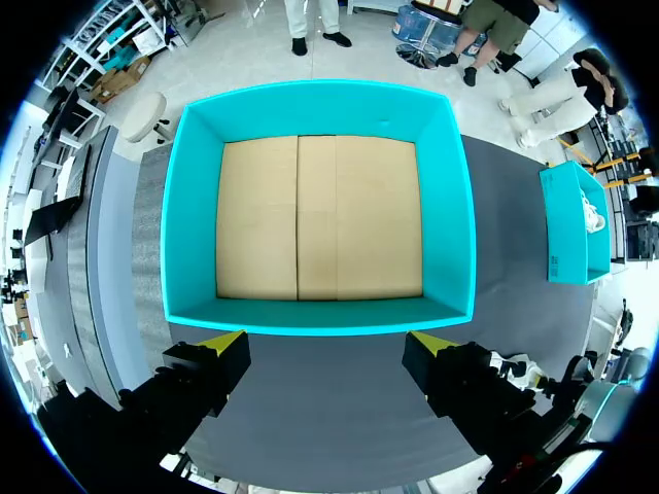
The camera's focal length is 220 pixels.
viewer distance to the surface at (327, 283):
346 mm
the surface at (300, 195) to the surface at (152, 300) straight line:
385 mm
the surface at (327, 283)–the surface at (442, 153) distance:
266 mm
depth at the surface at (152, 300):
348 mm
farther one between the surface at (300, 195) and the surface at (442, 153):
The surface at (300, 195)
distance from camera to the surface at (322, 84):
216 mm
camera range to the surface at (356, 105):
261 mm
